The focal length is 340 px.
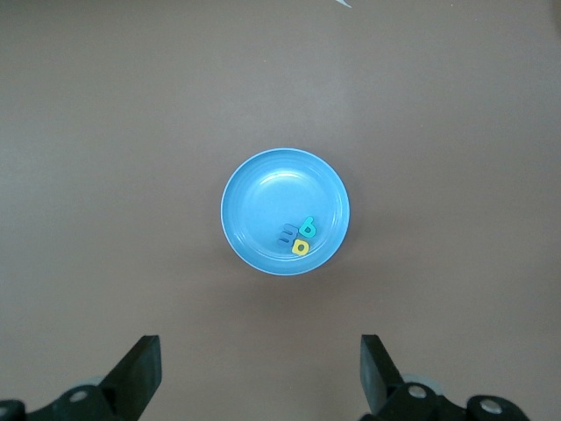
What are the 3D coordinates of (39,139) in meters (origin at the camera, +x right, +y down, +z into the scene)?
(-0.393, -0.120, 0.542)

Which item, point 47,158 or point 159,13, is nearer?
point 159,13

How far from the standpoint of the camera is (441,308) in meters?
0.560

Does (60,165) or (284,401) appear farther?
(284,401)

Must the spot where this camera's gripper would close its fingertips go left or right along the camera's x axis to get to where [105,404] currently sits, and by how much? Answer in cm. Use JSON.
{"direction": "left", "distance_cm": 4.3}

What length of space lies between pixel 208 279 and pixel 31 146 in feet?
1.169

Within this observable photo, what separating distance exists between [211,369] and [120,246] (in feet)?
0.864

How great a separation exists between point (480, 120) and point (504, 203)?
13.6cm

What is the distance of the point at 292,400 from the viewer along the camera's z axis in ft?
1.943

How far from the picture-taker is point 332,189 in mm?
524

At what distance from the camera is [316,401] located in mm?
591

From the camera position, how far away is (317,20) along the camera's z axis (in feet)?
1.652

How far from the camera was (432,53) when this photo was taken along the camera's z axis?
0.505 metres

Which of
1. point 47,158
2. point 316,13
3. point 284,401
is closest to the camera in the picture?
point 316,13

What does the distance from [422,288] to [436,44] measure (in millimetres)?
380

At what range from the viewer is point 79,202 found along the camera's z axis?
1.817ft

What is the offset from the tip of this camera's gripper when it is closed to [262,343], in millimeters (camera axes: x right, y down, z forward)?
(-25, 158, 414)

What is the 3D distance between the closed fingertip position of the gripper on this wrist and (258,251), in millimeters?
379

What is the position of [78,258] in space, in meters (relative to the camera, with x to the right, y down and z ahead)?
(-0.345, 0.074, 0.568)

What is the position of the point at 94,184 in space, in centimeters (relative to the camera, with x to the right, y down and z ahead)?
(-30.7, -4.8, 54.9)

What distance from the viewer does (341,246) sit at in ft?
1.805

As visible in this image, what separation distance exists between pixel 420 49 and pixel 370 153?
169 millimetres

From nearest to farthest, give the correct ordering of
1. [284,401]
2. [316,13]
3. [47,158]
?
[316,13] < [47,158] < [284,401]

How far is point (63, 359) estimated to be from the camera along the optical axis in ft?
1.951

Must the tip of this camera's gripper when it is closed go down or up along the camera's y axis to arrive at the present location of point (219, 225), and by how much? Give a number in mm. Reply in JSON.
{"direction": "up", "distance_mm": 44}

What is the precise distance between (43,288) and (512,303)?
79.0 centimetres
